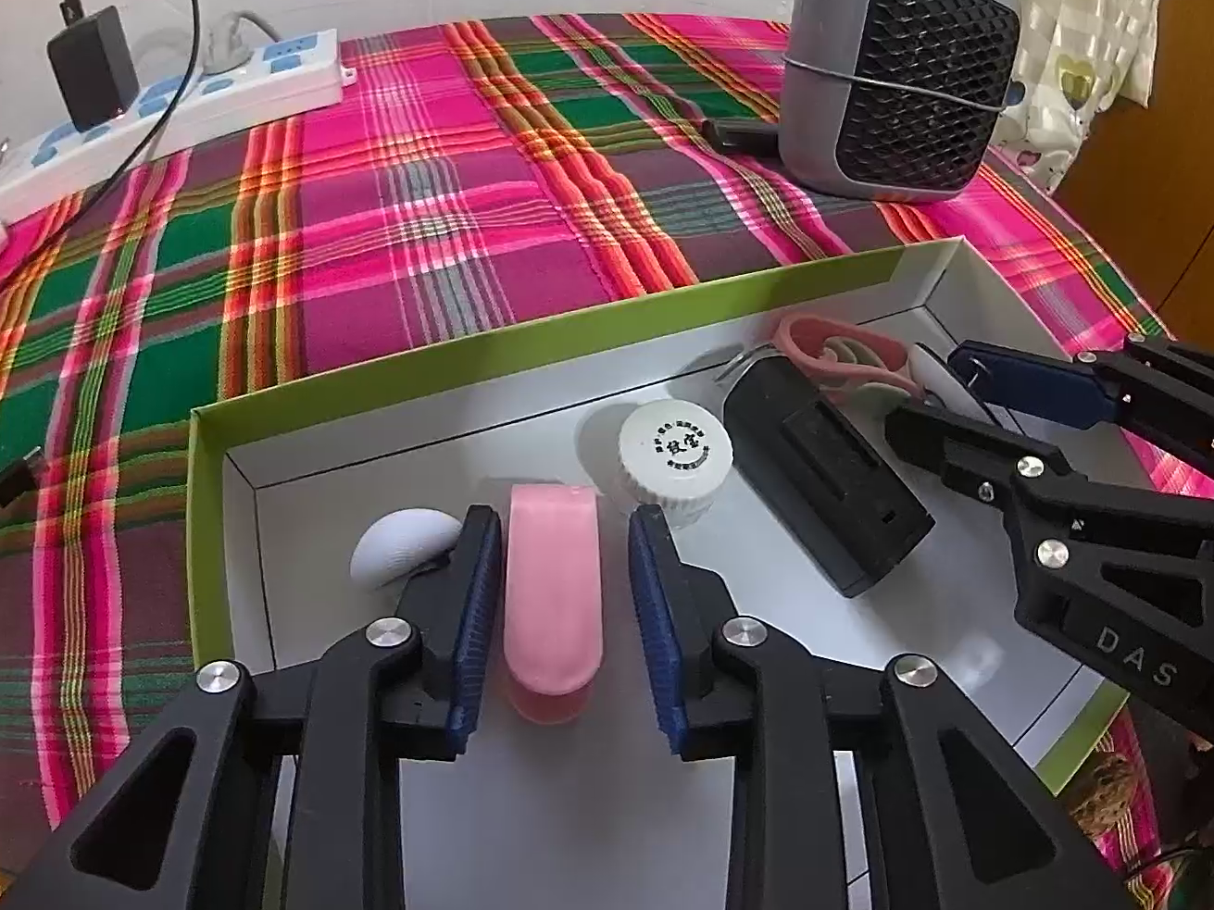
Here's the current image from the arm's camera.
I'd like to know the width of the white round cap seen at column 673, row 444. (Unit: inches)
It measures about 1.0 in.
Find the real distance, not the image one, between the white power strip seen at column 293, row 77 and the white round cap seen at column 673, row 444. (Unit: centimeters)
Just about 26.8 cm.
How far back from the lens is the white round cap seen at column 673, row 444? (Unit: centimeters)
Its depth is about 12.5 cm.
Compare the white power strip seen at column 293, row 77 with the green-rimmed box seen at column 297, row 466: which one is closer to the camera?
Closer: the green-rimmed box
